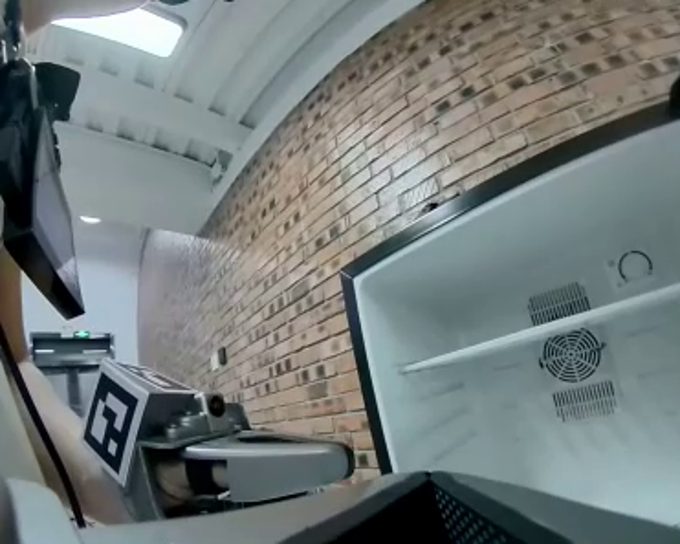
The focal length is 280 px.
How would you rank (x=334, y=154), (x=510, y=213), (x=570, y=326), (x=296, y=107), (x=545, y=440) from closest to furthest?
1. (x=570, y=326)
2. (x=510, y=213)
3. (x=545, y=440)
4. (x=334, y=154)
5. (x=296, y=107)

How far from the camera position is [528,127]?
1.682ft

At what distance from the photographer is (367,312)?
0.320m

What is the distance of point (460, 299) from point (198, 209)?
2092 mm

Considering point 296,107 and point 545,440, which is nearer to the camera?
point 545,440

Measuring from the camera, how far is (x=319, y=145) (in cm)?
111.7

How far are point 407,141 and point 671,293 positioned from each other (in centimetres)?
76.5

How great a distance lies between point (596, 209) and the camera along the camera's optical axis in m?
0.199

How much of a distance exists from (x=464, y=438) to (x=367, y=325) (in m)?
0.222

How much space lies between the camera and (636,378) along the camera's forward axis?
195 mm

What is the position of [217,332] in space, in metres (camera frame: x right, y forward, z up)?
(-0.722, 1.622, -0.324)

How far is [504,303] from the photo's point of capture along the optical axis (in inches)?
14.06

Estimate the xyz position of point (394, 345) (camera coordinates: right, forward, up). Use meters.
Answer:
(0.063, 0.321, -0.087)

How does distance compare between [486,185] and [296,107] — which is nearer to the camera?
[486,185]

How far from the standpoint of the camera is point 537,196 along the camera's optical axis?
19.7 cm

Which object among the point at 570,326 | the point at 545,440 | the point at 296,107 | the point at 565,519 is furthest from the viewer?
the point at 296,107

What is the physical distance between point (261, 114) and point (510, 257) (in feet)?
5.741

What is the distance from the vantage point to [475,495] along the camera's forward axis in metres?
0.061

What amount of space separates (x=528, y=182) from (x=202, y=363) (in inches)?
80.65

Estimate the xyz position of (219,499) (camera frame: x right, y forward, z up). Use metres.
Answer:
(-0.086, 0.140, -0.132)

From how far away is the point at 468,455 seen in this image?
30.5 centimetres

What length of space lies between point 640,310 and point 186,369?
2613 millimetres

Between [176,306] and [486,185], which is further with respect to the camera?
[176,306]
